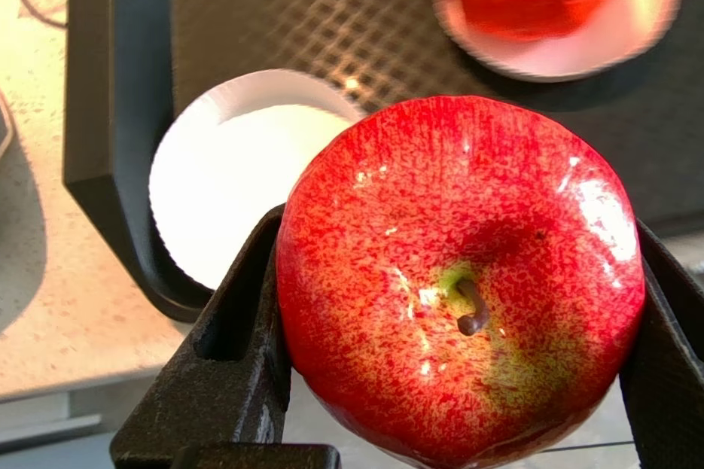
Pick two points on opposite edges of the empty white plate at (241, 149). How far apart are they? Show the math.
Physical size ≈ 10.1 cm
Opposite edges: (163, 241), (306, 75)
Size in pixels = √((306 − 163)² + (241 − 75)²) = 219 px
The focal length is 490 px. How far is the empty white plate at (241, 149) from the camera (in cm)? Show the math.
Distance = focal length × physical size / size in pixels = 490 × 10.1 / 219 = 22.6 cm
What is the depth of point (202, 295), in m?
0.226
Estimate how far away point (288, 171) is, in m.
0.228
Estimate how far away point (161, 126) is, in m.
0.245
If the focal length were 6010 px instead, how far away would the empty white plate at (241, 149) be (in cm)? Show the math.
Distance = focal length × physical size / size in pixels = 6010 × 10.1 / 219 = 277.2 cm
